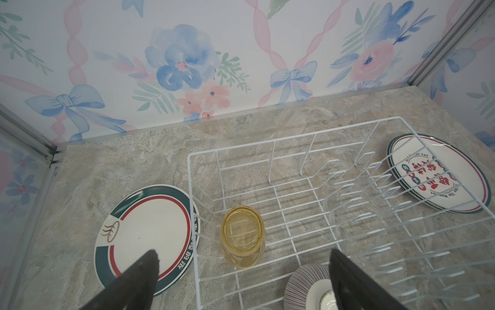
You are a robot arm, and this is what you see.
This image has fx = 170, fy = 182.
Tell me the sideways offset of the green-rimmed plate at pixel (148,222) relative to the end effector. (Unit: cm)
left by 18.0 centimeters
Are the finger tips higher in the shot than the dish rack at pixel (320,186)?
no
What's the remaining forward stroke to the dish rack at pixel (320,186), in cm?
approx. 24.0 centimeters
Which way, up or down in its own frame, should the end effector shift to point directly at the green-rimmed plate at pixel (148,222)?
down
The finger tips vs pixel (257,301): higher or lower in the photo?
higher
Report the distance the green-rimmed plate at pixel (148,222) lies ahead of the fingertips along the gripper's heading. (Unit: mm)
approx. 190 millimeters
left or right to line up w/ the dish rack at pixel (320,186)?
right
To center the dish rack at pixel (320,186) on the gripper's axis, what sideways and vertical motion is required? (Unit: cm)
right by 16.7 centimeters, then down by 12.5 centimeters
